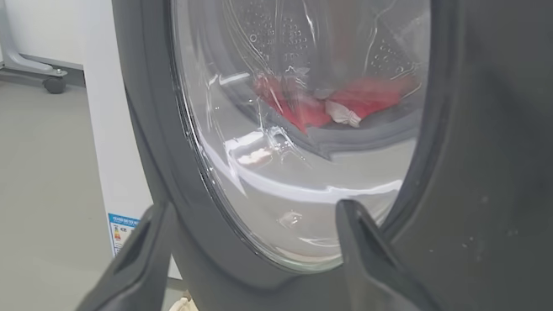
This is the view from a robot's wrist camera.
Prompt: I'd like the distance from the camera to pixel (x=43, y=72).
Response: approx. 1042 millimetres

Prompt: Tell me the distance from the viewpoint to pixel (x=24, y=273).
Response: approx. 552 millimetres

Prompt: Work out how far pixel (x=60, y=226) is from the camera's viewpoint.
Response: approx. 634 millimetres

